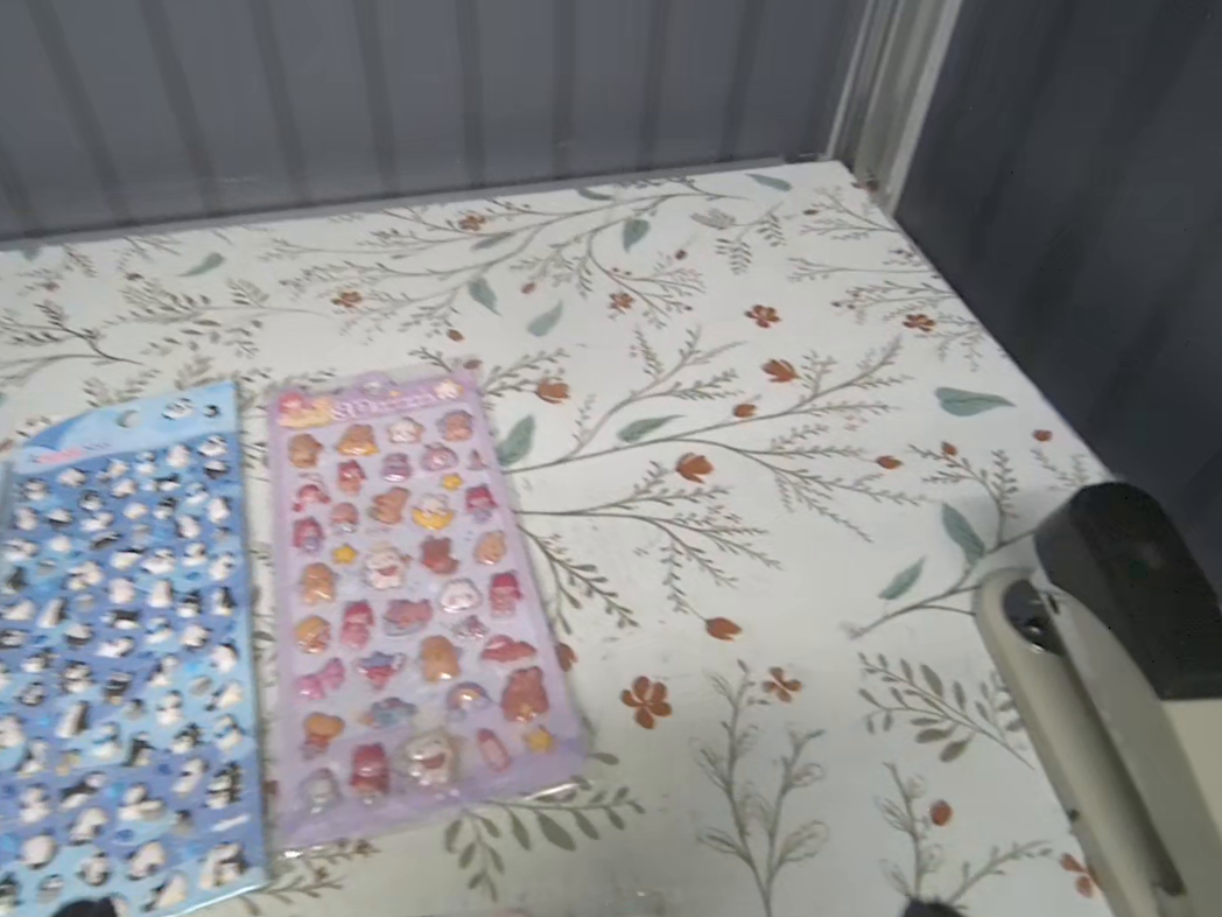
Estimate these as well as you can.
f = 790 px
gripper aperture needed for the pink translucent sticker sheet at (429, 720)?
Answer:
Around 9.5 cm
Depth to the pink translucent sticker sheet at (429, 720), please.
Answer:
Around 25.8 cm
